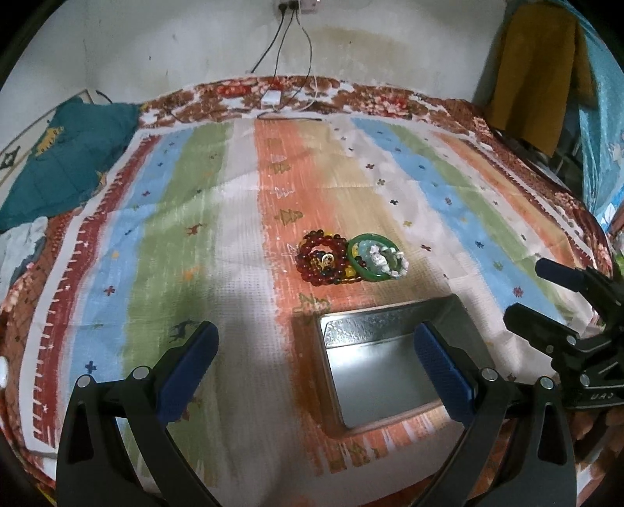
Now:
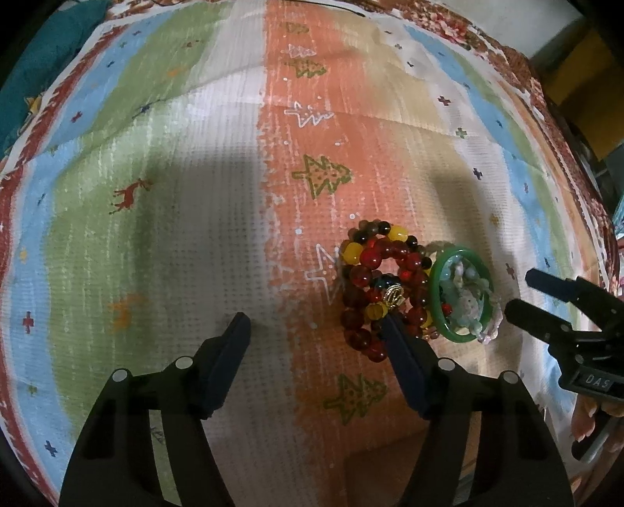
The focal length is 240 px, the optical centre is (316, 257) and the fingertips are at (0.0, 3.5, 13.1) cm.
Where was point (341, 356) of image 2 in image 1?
[300, 284]
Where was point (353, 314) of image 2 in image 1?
[306, 267]
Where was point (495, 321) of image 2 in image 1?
[401, 266]
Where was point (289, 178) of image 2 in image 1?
[273, 219]
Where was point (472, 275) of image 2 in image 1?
[382, 248]
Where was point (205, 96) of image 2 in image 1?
[229, 186]
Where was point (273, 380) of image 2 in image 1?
[264, 291]
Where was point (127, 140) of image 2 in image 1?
[191, 206]
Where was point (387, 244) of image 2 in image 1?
[321, 238]
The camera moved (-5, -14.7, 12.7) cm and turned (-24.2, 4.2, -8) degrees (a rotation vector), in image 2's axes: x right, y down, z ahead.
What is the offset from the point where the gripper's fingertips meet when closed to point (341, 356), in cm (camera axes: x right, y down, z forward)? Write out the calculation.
In image 1: (300, 284)
Lens distortion: small
Without the rotation = (300, 284) rotated by (24.2, -4.2, 8) degrees = (284, 176)
Disparity in y = 176 - 356 = -180 px
Pixels from centre = 176 - 257 = -81 px
Depth = (focal length * move down - pixels from centre * move ahead) / disparity = (240 * (-14.7) - (-81) * 12.7) / (-180) = (-3528 - (-1028.7)) / (-180) = -2499.3 / (-180) = 13.9 cm
Right of the camera: about 1.6 cm
Down from the camera: about 6.1 cm
From the fingertips = (right, down, depth) - fingertips = (1.6, 6.1, 13.9) - (0.0, 3.5, 13.1) = (1.6, 2.6, 0.8) cm
Would closing now pinch that exact spot? no
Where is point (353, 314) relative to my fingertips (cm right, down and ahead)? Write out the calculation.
In image 1: (306, 267)
Lens distortion: small
Without the rotation = (306, 267) rotated by (24.2, -4.2, 8) degrees = (293, 158)
Disparity in y = 158 - 314 = -156 px
Pixels from centre = 158 - 257 = -99 px
Depth = (focal length * move down - pixels from centre * move ahead) / disparity = (240 * (-14.7) - (-99) * 12.7) / (-156) = (-3528 - (-1257.3)) / (-156) = -2270.7 / (-156) = 14.6 cm
Right of the camera = (x - centre x) * depth / focal length = (353 - 316) * 14.6 / 240 = 2.3 cm
Down from the camera = (y - centre y) * depth / focal length = (314 - 257) * 14.6 / 240 = 3.5 cm
From the fingertips = (right, down, depth) - fingertips = (2.3, 3.5, 14.6) - (0.0, 3.5, 13.1) = (2.3, 0.0, 1.5) cm
Would closing now pinch that exact spot? maybe
